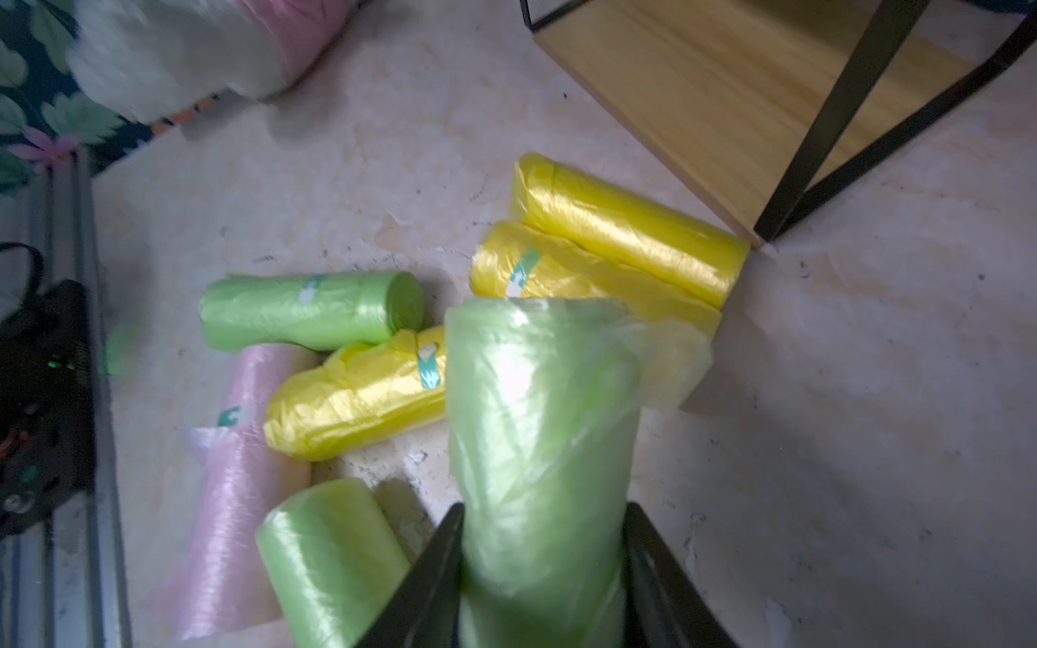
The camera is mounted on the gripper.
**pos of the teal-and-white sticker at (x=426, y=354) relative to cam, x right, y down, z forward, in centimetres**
(-5.8, 1.9, 19.3)

